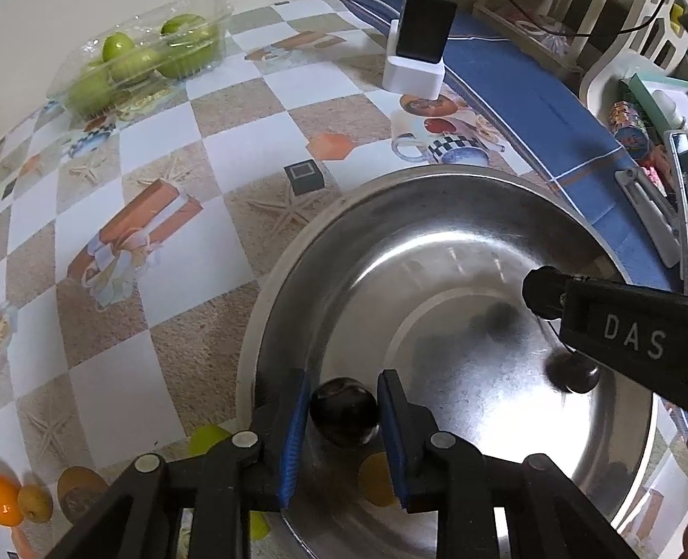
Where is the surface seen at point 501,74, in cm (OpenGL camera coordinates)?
(17.6, 23.0, -28.0)

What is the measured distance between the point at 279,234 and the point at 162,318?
0.081m

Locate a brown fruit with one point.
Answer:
[36, 504]

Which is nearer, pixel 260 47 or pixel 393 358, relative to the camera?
pixel 393 358

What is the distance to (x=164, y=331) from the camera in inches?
6.04

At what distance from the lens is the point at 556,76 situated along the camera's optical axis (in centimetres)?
30.9

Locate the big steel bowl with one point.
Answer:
[311, 258]

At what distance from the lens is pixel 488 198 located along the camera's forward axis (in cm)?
17.3

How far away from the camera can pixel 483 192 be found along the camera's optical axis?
6.74 inches

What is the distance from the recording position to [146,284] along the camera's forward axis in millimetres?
162

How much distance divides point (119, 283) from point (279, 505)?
164mm

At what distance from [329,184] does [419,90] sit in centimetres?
13.0

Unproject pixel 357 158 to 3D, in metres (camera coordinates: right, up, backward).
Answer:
(0.009, 0.079, -0.205)

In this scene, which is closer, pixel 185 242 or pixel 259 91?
pixel 185 242

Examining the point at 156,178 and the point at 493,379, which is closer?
the point at 493,379

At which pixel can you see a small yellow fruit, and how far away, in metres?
(376, 472), 0.120 metres

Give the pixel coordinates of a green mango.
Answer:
(209, 438)

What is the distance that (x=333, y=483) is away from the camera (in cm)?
12.8

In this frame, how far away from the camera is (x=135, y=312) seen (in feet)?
0.511

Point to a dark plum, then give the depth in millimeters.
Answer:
(344,410), 106 millimeters

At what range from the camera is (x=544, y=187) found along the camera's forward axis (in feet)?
0.690

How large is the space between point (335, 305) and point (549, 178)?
0.666ft
